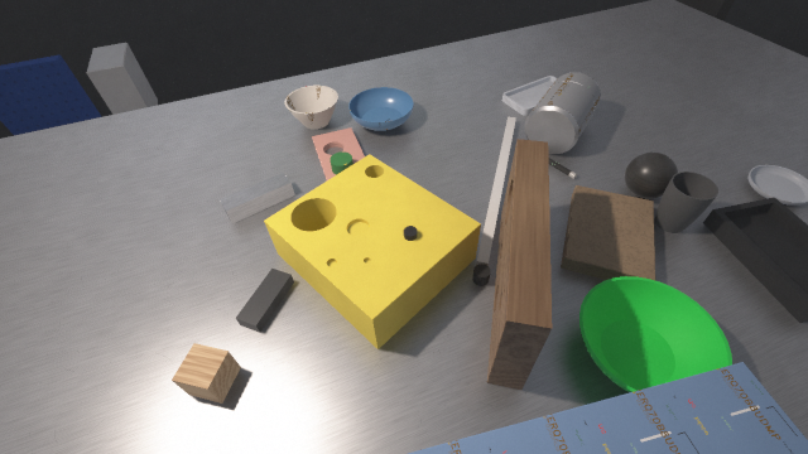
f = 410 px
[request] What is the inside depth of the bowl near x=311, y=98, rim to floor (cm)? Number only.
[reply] 3.7
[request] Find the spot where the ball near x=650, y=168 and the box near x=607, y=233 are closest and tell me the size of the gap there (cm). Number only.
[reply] 0.8
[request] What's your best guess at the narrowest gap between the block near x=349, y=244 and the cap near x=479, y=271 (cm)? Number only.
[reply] 1.3
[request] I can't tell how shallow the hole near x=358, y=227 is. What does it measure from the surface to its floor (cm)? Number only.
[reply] 0.5
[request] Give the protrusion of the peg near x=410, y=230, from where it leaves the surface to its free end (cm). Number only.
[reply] 0.7
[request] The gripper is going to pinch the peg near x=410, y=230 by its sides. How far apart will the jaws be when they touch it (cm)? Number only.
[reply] 1.4
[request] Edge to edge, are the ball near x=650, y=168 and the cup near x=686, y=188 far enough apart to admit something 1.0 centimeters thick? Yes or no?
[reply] No.
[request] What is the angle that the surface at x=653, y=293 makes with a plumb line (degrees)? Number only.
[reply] 27
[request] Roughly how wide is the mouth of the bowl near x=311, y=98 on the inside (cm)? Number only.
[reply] 7.5
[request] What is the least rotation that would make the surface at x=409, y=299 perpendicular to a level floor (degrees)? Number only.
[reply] 0
